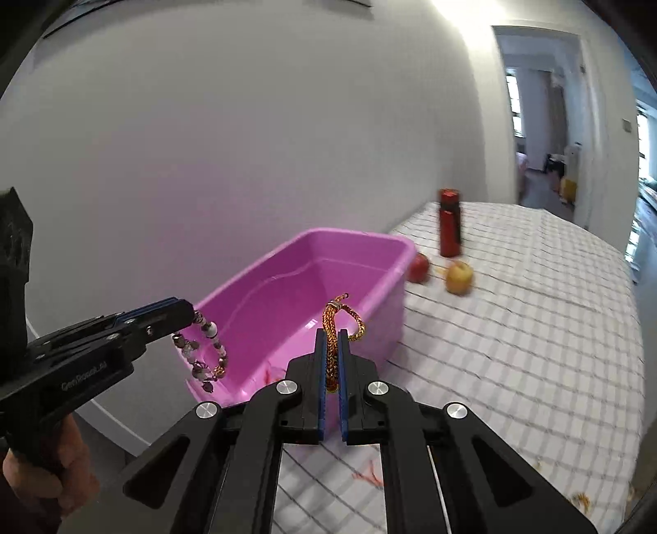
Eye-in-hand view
camera-to-pixel (399,107) distance:
28.8 in.
closest between pixel (491,179) and pixel (306,173):
Pixel (306,173).
pixel (448,431) distance from lens:
2.3 in.
d(pixel (170,176), pixel (448,431)):
19.7 in.
point-to-point distance pixel (491,179)–pixel (399,107):
59.6 in.
pixel (289,79) camera range:
17.6 in.
pixel (170,176) depth (from camera):
14.3 in.
